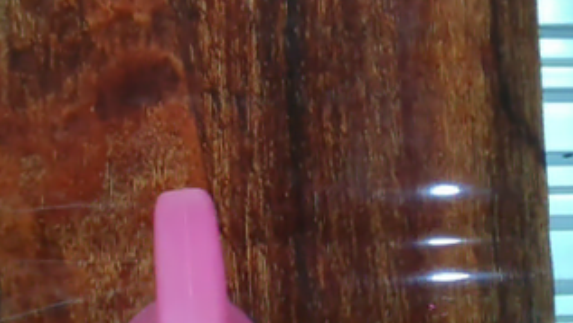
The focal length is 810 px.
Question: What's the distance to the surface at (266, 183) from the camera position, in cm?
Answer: 47.8

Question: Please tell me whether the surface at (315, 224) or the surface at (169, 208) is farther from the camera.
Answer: surface at (315, 224)

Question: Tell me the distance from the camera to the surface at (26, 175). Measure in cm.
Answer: 45.7

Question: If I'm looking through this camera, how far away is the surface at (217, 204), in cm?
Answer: 47.2

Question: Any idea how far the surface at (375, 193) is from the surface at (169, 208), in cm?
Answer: 20.1

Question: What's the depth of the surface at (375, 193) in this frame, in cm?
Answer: 48.7

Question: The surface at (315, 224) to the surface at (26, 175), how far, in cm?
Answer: 16.8

